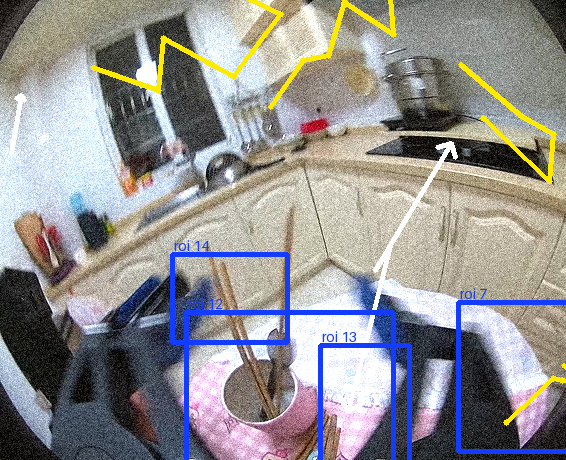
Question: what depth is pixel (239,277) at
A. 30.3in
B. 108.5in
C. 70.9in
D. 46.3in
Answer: D.

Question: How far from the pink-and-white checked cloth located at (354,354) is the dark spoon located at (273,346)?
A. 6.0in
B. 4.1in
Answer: A.

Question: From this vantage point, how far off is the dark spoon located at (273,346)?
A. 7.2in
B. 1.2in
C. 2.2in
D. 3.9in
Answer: A.

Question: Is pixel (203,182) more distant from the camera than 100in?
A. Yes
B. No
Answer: B.

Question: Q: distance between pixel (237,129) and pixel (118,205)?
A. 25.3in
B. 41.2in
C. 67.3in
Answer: B.

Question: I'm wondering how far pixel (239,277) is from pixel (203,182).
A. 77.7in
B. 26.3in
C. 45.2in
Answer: B.

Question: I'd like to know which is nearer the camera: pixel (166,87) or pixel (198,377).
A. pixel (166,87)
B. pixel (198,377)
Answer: B.

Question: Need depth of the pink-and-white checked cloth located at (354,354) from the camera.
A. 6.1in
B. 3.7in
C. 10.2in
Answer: C.

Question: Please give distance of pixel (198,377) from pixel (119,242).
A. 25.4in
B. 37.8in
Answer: B.

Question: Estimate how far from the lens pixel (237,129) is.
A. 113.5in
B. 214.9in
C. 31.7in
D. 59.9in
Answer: D.

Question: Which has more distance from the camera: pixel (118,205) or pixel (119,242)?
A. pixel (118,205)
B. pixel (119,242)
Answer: A.

